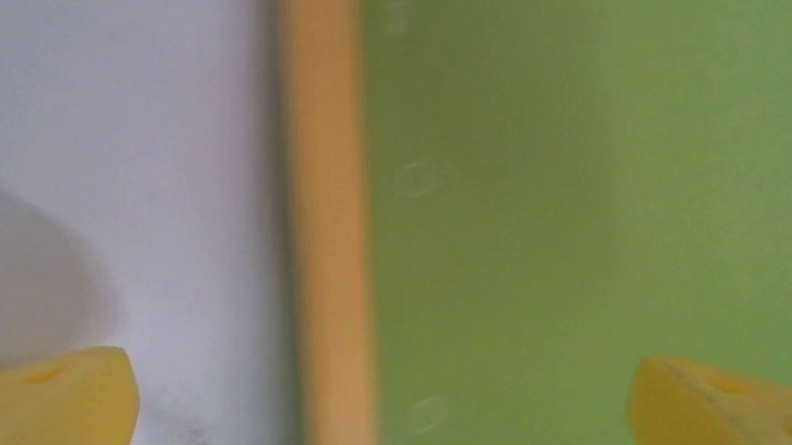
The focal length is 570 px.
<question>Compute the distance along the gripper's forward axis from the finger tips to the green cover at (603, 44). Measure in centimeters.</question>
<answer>7.5</answer>
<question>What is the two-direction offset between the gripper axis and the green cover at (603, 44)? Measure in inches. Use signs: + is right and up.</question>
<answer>[2.1, 1.5]</answer>
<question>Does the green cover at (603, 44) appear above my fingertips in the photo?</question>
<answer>yes</answer>
